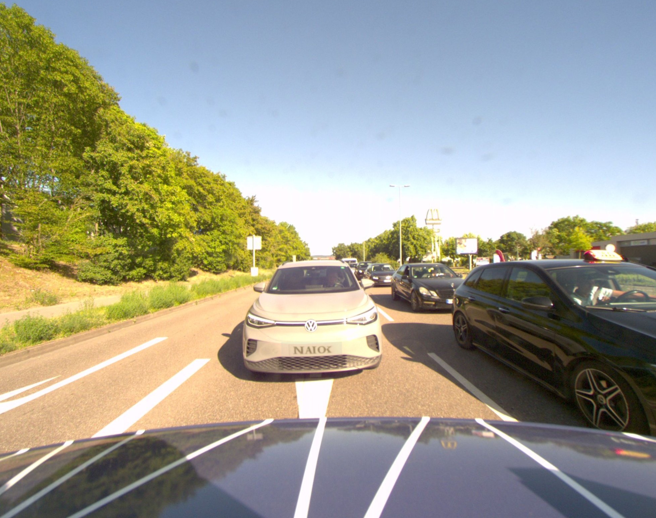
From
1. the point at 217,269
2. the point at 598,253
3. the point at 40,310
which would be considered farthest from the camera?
the point at 598,253

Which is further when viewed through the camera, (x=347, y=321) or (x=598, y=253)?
(x=598, y=253)

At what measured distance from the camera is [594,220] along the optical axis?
212ft

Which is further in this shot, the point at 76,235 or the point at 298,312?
the point at 76,235

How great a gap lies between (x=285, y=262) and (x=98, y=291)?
62957 millimetres

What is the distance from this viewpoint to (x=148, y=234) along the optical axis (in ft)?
55.0

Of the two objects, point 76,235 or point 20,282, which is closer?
point 20,282

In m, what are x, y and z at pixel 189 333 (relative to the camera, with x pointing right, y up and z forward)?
(-3.61, -1.93, 7.78)

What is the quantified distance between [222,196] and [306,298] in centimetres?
2893

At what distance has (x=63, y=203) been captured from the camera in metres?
16.9

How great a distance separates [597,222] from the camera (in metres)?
63.5

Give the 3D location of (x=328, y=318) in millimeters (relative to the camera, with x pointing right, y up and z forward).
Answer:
(1, -759, 3877)

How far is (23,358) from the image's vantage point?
5.37 m

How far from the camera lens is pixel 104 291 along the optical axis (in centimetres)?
1397

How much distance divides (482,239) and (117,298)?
66.9 m

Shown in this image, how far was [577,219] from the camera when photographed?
208 feet

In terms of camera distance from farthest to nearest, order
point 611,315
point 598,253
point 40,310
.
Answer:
point 598,253 → point 40,310 → point 611,315

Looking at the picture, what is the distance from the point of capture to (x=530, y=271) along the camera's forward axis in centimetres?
432

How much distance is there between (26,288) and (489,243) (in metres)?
69.2

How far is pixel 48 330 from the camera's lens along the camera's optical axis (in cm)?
595

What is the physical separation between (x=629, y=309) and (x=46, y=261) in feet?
60.6

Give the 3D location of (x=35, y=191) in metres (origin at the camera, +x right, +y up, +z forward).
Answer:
(-15.44, 3.53, 15.85)

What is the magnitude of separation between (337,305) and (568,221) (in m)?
82.0
